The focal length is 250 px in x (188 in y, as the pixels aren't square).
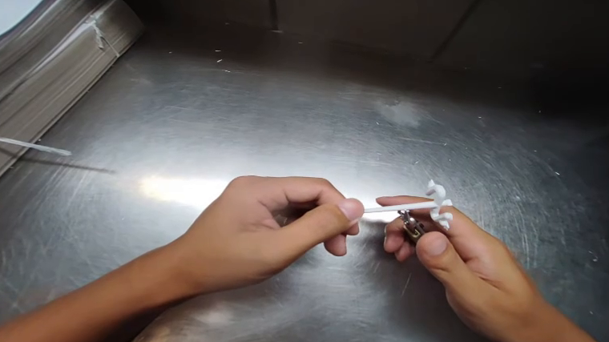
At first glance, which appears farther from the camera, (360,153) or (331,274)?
(360,153)

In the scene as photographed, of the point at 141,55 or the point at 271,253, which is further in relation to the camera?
the point at 141,55

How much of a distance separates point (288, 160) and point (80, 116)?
245 millimetres

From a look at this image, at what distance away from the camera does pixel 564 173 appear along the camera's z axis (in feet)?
1.022

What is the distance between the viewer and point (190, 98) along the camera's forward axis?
12.84 inches

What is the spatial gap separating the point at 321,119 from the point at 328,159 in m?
0.074

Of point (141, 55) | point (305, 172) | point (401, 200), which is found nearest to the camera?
point (401, 200)

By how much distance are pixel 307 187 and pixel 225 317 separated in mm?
182

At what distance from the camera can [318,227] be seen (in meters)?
0.142

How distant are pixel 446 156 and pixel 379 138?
3.64 inches

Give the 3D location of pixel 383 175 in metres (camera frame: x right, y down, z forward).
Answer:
(0.093, 0.007, 0.292)

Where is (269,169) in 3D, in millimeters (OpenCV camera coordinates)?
(-38, -4, 290)

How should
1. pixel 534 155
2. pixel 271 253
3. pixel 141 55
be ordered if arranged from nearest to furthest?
pixel 271 253 < pixel 534 155 < pixel 141 55

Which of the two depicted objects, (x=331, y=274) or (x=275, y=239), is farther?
(x=331, y=274)

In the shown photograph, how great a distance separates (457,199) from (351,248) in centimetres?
14.6

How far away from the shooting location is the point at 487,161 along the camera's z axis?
31.3cm

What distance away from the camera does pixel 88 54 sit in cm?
30.8

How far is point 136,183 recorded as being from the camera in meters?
0.282

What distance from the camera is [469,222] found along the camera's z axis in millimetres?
172

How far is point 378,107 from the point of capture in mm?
337

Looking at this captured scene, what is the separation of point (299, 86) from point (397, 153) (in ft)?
0.592

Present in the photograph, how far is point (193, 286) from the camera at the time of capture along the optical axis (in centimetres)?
15.6

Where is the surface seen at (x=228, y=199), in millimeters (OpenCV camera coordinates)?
(-43, 21, 152)
